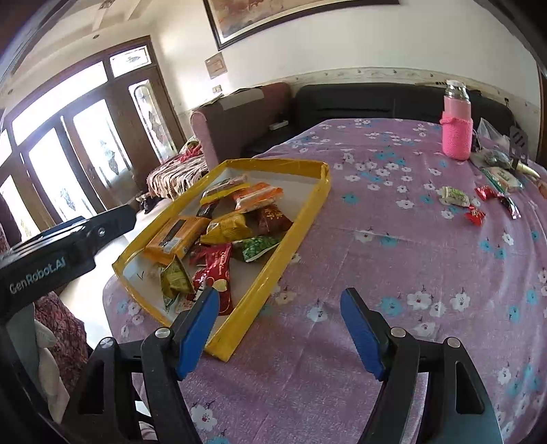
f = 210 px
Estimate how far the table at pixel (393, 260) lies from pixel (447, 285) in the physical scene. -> 70 millimetres
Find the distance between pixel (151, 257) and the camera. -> 271 millimetres
